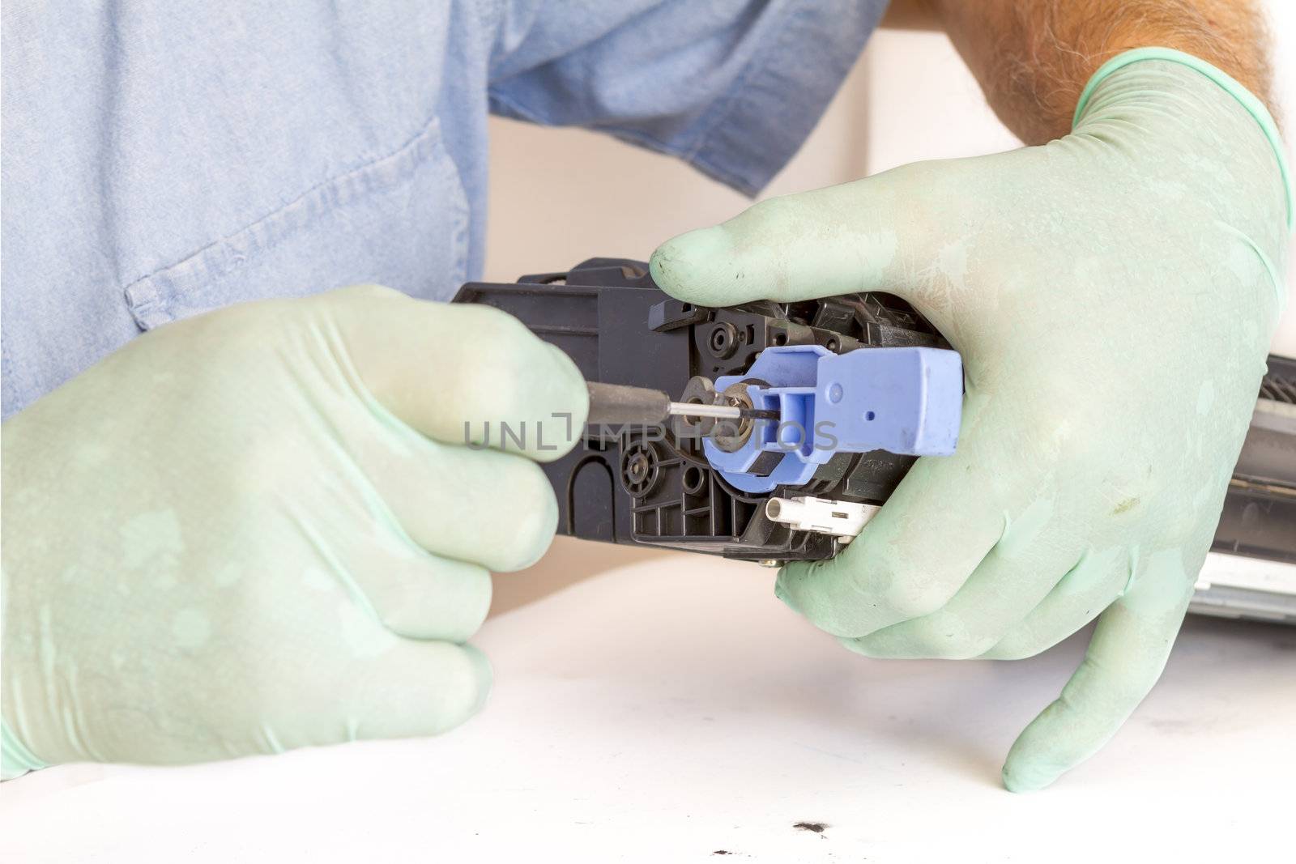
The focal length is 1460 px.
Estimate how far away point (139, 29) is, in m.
0.416
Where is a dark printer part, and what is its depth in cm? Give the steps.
Position in the image: (719, 375)
Endpoints: (455, 300), (952, 444)
Span in pixels = √((952 − 455)² + (444 − 300)²) = 517 px
Physical span ≈ 13.5 cm
Distance = focal length × physical span / span in pixels = 1460 × 13.5 / 517 = 38.1 cm
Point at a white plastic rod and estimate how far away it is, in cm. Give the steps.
Position in the image: (822, 516)
Endpoints: (765, 509), (872, 517)
Span in pixels = √((872 − 765)² + (517 − 509)²) = 107 px
Physical span ≈ 2.7 cm
Distance = focal length × physical span / span in pixels = 1460 × 2.7 / 107 = 36.8 cm
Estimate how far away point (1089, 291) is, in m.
0.377
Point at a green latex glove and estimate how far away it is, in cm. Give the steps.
Position in the image: (1051, 381)
Endpoints: (1004, 780), (1124, 54)
Span in pixels = √((1124 − 1004)² + (780 − 54)²) = 736 px
Physical span ≈ 19.2 cm
Distance = focal length × physical span / span in pixels = 1460 × 19.2 / 736 = 38.1 cm
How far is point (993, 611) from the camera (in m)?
0.394
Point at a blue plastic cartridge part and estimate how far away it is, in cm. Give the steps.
Position in the image: (840, 410)
Endpoints: (703, 443), (962, 384)
Span in pixels = √((962 − 703)² + (443 − 384)²) = 266 px
Physical span ≈ 6.1 cm
Distance = focal length × physical span / span in pixels = 1460 × 6.1 / 266 = 33.5 cm
